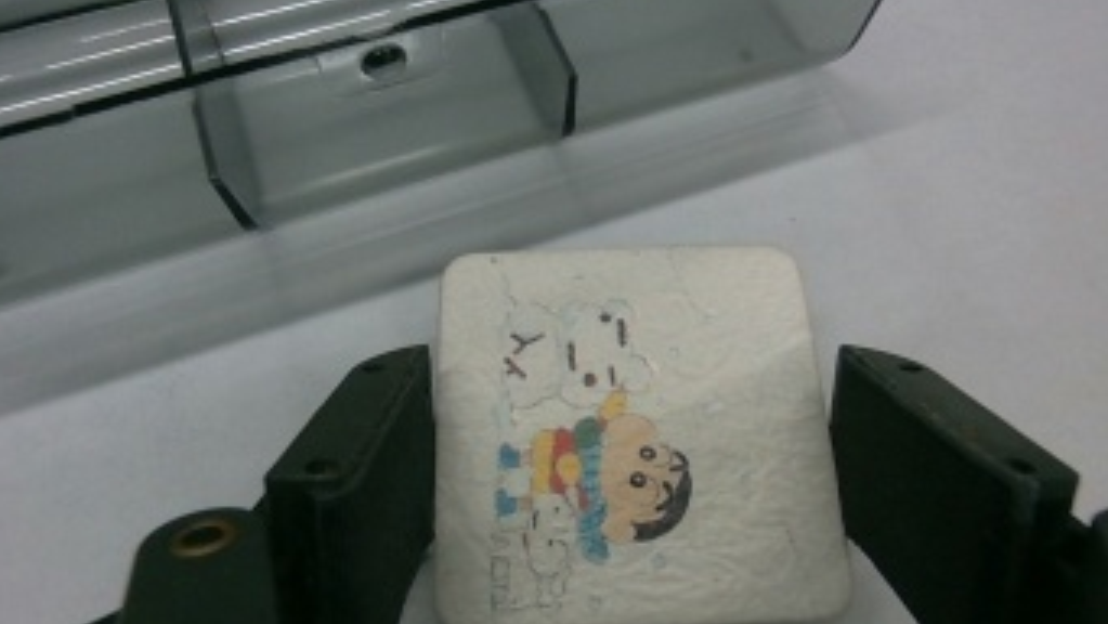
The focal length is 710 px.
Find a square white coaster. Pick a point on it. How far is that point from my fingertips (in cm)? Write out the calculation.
Where the fingertips would meet: at (635, 395), depth ≈ 11.4 cm
Square white coaster: at (638, 489), depth ≈ 9.1 cm
Forward = object depth − fingertip depth = 9.1 − 11.4 = -2.3 cm
Right of the fingertips ≈ -0.2 cm
Down from the fingertips ≈ 1.1 cm
Total distance = √(forward² + right² + down²) = √((-2.3)² + (-0.2)² + 1.1²) = 2.6 cm
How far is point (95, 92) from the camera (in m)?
0.14
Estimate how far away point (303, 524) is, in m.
0.07
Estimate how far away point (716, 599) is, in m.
0.09
